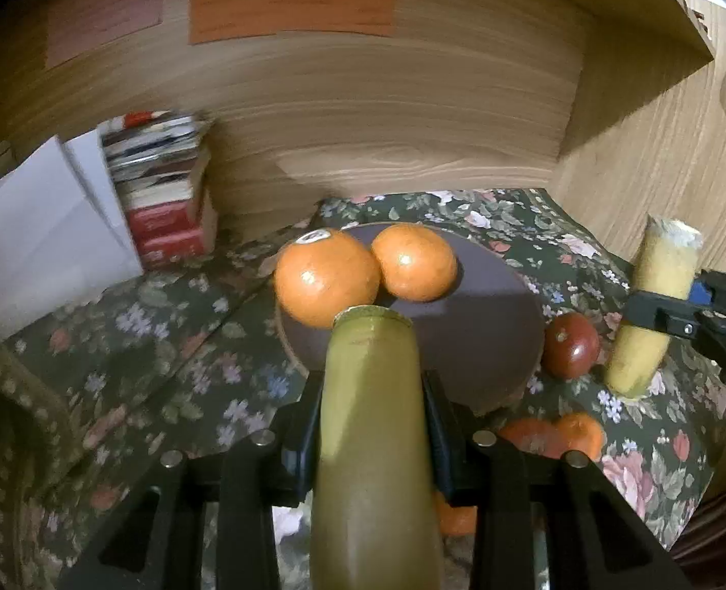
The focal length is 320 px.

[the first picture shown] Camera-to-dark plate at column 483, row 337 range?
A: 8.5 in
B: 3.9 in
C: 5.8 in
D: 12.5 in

A

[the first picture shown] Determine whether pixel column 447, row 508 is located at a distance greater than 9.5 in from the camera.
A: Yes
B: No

B

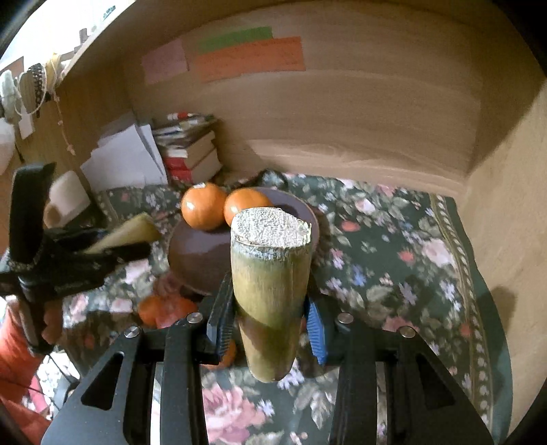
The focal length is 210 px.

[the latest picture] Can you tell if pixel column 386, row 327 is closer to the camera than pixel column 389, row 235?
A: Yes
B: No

A

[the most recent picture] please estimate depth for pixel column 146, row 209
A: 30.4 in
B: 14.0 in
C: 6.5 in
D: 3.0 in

B

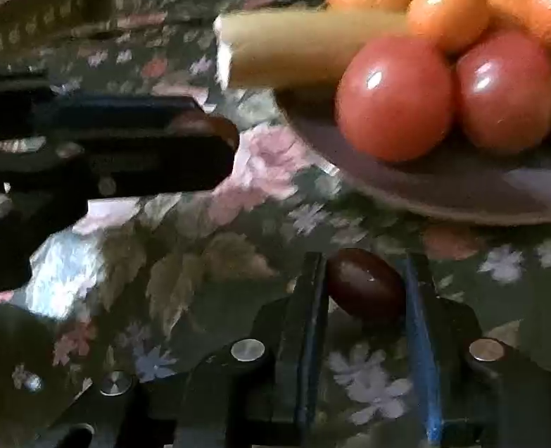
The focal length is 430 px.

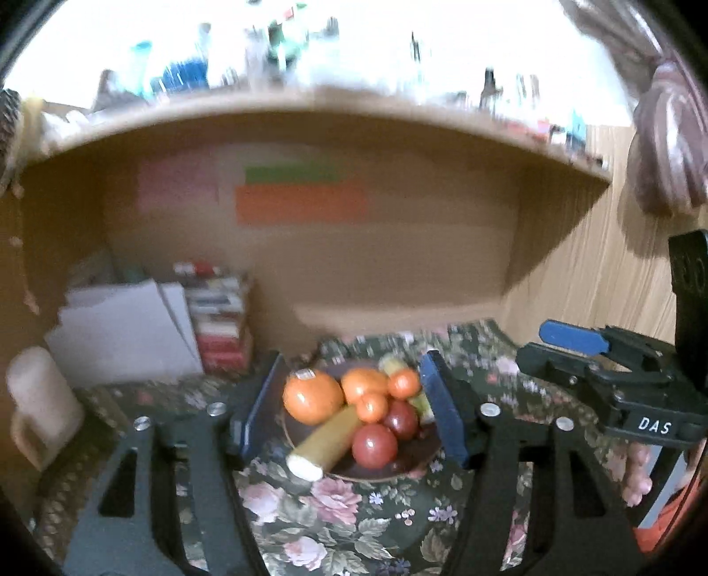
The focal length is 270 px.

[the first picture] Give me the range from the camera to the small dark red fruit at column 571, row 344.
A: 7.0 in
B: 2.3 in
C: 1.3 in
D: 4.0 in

A

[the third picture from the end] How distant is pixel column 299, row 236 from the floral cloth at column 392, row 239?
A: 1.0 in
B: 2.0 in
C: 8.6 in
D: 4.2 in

C

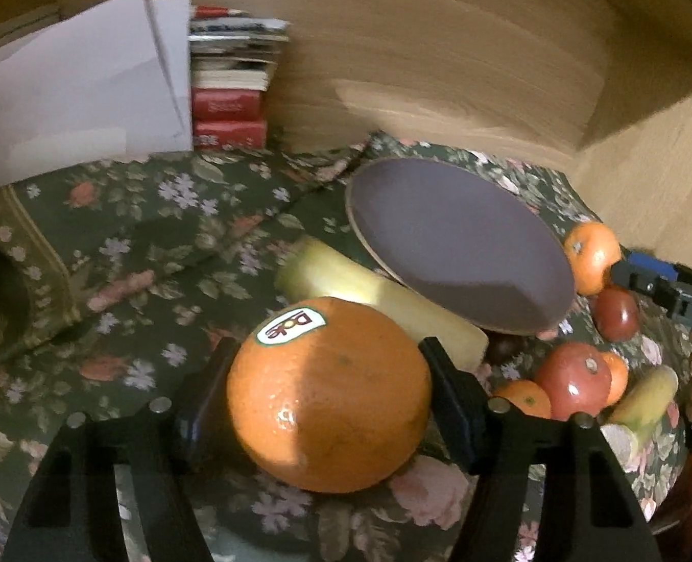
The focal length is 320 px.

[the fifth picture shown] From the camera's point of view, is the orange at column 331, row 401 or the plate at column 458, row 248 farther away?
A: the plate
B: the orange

A

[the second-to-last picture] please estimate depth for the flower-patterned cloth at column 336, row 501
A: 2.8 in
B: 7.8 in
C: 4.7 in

B

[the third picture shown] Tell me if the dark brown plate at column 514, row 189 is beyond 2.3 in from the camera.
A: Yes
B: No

A

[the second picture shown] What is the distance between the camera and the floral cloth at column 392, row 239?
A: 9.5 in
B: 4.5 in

A

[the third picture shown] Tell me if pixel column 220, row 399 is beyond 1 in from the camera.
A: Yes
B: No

A

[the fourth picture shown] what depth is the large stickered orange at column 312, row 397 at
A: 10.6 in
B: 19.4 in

A

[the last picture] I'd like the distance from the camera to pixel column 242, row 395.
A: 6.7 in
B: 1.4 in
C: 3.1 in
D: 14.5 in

C

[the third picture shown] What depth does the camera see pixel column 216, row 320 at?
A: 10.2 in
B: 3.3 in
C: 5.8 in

C

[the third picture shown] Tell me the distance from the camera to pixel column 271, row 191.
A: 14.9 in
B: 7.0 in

B

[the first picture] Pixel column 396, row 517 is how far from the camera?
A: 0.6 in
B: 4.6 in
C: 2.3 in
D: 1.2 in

C

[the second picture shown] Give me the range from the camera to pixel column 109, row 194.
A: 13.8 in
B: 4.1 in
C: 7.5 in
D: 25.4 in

A

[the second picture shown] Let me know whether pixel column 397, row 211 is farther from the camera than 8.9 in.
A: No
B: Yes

B

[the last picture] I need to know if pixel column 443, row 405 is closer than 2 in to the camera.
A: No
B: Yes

A

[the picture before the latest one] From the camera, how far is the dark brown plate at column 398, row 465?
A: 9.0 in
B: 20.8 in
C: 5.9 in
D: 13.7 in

A

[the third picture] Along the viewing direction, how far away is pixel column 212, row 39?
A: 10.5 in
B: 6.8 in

A

